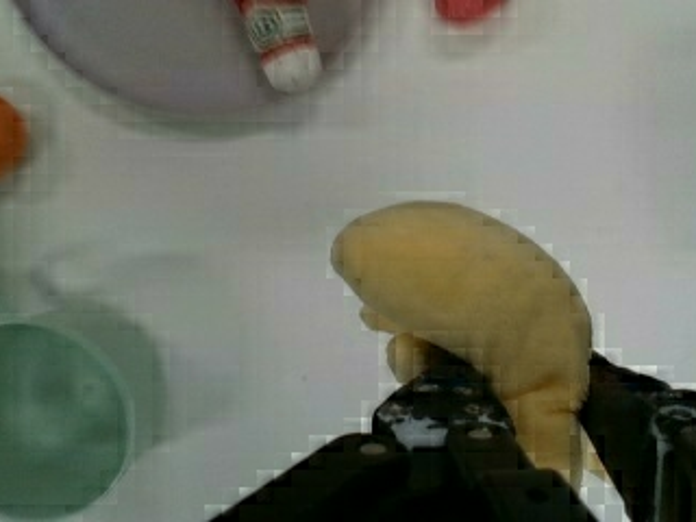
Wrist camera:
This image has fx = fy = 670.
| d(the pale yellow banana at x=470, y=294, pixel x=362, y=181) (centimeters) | 28.1 |
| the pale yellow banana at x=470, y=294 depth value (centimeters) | 15.8 |
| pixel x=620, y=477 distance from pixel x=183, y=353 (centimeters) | 34.2 |
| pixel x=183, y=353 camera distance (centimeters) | 43.9 |
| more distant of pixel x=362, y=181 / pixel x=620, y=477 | pixel x=362, y=181 |
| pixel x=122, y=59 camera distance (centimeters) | 43.2 |
